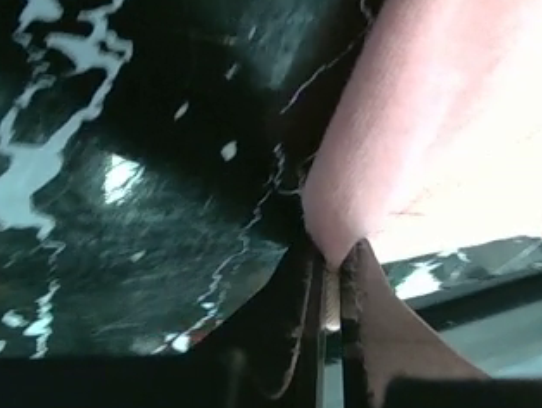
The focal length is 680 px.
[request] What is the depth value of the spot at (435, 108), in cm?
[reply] 10.9 cm.
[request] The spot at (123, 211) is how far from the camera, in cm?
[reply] 11.3 cm.
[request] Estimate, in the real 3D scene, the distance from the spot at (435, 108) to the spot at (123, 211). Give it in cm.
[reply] 5.4 cm.
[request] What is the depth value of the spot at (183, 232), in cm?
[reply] 12.7 cm.
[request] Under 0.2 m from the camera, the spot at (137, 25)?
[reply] Yes.
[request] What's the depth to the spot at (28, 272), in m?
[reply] 0.117 m.
